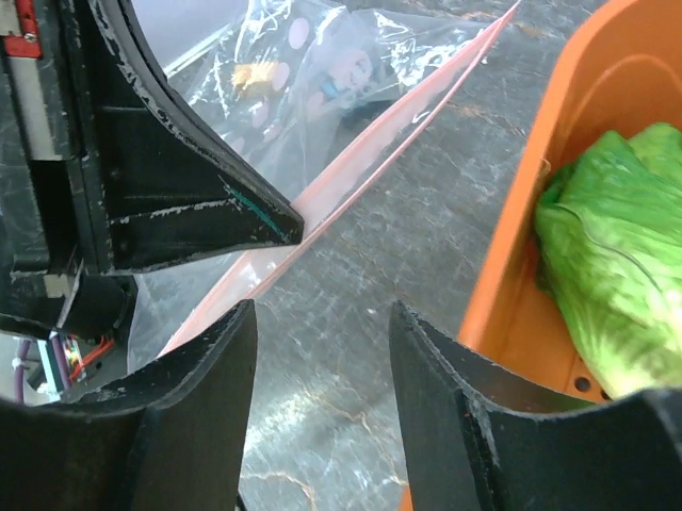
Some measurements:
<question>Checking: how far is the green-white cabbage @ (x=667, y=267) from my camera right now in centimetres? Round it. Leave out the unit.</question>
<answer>20</answer>
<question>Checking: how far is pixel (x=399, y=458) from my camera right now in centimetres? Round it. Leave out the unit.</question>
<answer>33</answer>
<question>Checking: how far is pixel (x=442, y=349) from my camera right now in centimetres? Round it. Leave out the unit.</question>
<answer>10</answer>
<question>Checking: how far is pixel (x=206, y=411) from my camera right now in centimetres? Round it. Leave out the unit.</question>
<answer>8</answer>
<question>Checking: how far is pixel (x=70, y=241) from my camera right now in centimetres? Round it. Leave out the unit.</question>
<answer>16</answer>
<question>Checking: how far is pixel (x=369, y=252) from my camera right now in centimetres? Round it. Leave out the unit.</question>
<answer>39</answer>
